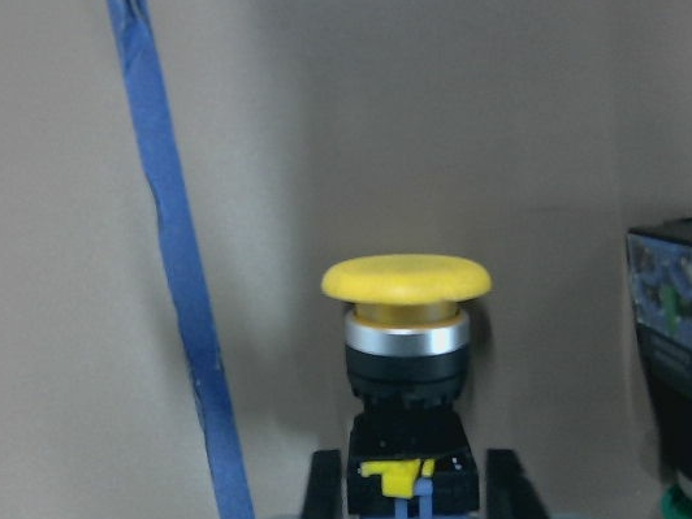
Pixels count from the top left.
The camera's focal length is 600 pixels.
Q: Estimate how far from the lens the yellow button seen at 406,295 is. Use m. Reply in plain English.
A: From the lens, the yellow button seen at 406,295 is about 0.127 metres away.
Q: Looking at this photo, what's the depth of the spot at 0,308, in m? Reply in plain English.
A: Relative to the camera, the spot at 0,308 sits at a depth of 0.165 metres.
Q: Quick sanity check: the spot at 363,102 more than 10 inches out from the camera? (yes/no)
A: no
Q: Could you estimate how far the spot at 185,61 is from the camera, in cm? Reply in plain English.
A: The camera sees the spot at 185,61 at a depth of 15.4 centimetres.
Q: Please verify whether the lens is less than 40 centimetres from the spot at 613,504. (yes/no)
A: yes
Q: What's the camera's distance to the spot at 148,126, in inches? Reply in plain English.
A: The spot at 148,126 is at a depth of 6.2 inches.
